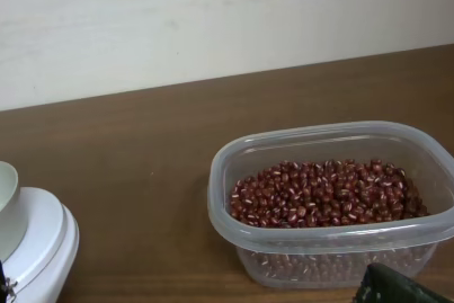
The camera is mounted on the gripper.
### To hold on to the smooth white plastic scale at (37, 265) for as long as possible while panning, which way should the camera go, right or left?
Left.

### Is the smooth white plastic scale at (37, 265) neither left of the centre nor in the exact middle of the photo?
No.

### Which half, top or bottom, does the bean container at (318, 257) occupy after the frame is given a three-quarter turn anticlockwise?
Bottom.

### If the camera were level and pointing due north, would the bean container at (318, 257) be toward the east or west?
East.

